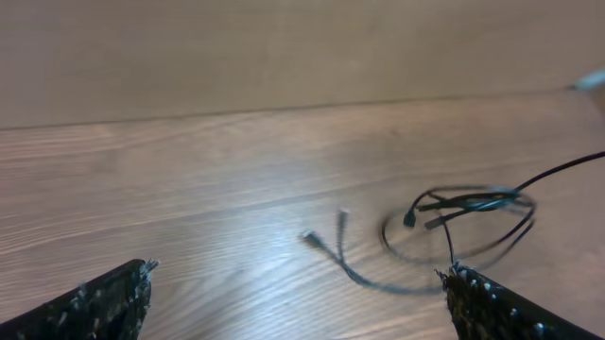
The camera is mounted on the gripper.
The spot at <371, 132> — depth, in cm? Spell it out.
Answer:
Fifty-nine centimetres.
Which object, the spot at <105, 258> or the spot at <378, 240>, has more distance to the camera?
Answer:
The spot at <378, 240>.
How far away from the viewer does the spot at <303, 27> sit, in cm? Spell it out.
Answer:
Thirty-nine centimetres.
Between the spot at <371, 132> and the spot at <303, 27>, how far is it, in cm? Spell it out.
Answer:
Twenty-six centimetres.
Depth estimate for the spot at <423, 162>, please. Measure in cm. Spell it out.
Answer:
Fifty-nine centimetres.
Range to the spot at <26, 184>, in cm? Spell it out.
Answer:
Forty-one centimetres.
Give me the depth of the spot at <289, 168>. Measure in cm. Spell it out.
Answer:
Fifty-two centimetres.
